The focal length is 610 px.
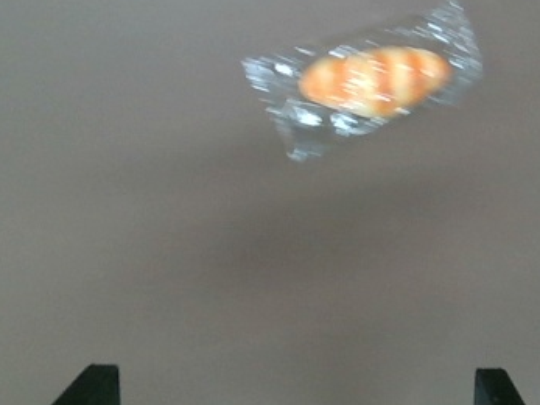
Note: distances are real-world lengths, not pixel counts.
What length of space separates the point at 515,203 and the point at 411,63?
178mm

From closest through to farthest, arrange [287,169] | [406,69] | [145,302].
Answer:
[406,69] → [287,169] → [145,302]

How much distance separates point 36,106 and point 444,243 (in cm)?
40.4

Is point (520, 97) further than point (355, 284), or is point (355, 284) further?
point (355, 284)

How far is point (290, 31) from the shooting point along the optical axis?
1.761ft

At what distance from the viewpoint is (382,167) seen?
56.8 centimetres

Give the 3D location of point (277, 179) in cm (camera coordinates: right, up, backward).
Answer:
(0.8, 2.2, -57.5)

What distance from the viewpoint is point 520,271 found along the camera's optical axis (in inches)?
23.50

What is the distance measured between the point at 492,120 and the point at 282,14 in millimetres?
221

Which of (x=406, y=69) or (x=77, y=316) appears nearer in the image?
(x=406, y=69)

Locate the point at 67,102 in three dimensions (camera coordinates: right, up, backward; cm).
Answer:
(-18.1, 9.1, -56.1)

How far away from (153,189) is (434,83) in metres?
0.281

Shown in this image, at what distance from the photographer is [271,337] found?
625mm

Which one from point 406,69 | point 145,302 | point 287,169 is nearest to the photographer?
point 406,69

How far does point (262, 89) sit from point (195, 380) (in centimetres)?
30.6

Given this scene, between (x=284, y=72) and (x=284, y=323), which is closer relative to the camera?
(x=284, y=72)

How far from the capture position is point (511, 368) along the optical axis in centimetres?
62.8

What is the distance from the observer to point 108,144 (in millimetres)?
570

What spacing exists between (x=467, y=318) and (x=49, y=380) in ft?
1.402

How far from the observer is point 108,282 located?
61.2 cm

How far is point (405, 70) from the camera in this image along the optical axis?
528 mm

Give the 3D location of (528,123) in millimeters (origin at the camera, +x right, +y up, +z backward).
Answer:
(248, 75, -553)

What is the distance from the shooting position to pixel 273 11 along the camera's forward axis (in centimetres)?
53.2
